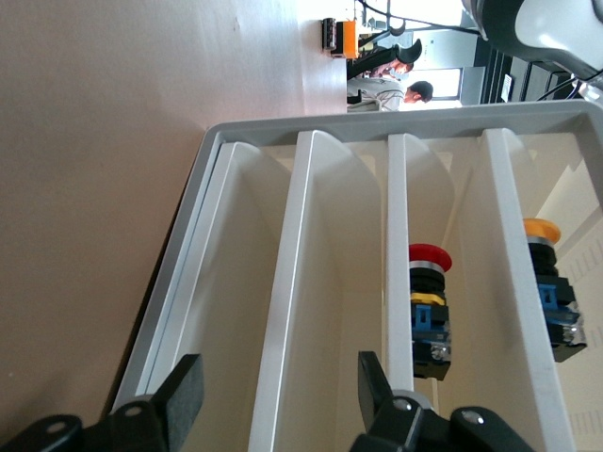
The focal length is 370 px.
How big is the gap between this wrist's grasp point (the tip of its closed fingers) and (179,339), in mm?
83

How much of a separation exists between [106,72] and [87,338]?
0.449ft

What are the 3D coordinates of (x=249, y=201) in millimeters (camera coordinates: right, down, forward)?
(-47, -25, 311)

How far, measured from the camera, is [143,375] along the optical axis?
0.20 metres

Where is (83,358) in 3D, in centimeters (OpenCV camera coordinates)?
(-10.9, 6.3, 17.8)

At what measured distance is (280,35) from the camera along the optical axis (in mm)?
499

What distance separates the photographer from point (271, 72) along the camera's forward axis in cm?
46.9

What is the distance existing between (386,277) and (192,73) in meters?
0.21

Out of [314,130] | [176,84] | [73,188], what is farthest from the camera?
[314,130]

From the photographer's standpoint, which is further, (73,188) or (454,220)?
(454,220)

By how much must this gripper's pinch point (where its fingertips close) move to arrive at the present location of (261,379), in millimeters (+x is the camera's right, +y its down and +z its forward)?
(-12, 16, 26)

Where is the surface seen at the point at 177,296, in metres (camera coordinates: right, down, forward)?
(-0.079, 0.041, 0.227)

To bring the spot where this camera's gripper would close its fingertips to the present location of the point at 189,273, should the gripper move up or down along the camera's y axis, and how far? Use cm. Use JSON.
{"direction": "up", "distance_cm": 3.4}

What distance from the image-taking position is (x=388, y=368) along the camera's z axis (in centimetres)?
18.5

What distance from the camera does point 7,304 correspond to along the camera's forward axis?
14.1 cm

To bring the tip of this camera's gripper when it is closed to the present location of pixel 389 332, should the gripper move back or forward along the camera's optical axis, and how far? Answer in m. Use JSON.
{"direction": "forward", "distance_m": 0.030}

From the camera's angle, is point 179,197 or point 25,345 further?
point 179,197

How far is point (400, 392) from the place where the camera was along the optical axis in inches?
6.61

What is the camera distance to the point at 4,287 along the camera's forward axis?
0.458 feet

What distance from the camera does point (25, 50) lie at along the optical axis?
14.6 centimetres

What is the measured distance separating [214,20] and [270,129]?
0.11 m

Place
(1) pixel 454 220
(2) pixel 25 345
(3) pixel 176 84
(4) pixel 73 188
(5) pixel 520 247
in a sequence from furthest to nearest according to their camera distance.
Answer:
(1) pixel 454 220 → (3) pixel 176 84 → (5) pixel 520 247 → (4) pixel 73 188 → (2) pixel 25 345

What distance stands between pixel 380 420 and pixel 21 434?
0.10 meters

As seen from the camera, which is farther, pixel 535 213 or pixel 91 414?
pixel 535 213

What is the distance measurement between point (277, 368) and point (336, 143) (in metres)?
0.17

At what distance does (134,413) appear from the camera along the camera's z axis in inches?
4.28

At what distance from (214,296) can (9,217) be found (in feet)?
0.44
